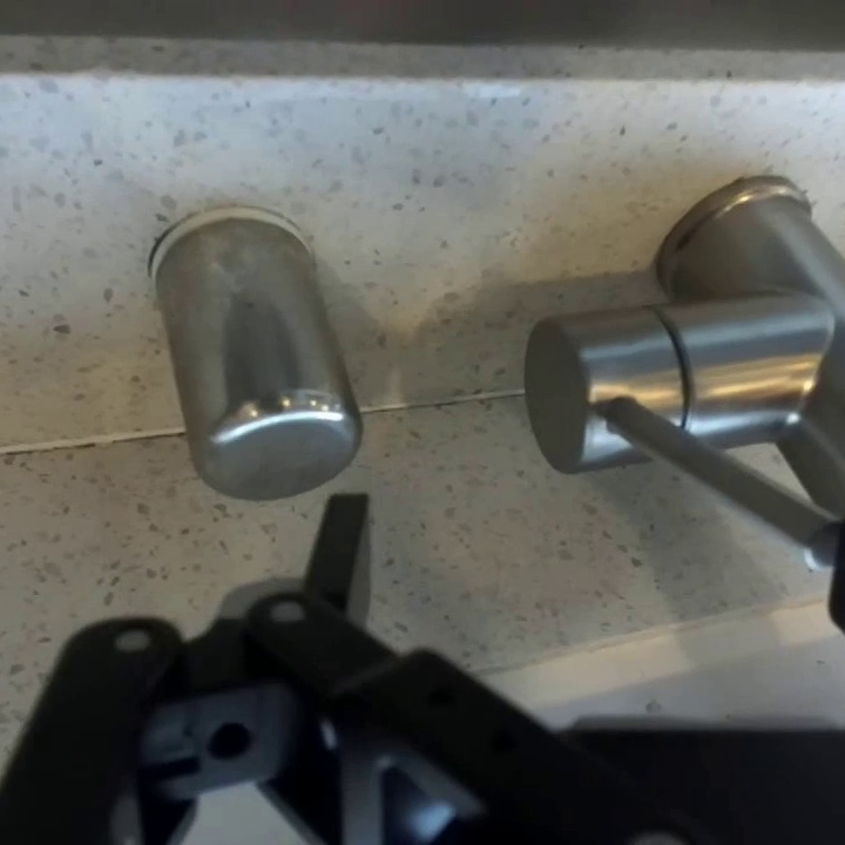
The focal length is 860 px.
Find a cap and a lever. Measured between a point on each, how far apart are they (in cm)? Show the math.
Cap: pixel (257, 364), depth ≈ 20.6 cm
Lever: pixel (716, 474), depth ≈ 18.5 cm
Offset across the image ≈ 10.6 cm
Depth offset = 20.6 - 18.5 = 2.1 cm
Total distance = √(offset across the image² + depth offset²) = √(10.6² + 2.1²) = 10.8 cm
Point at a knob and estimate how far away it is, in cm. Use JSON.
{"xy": [616, 382], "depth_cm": 22.6}
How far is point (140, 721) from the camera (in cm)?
9.3
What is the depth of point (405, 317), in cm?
28.0
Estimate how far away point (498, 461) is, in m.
0.305
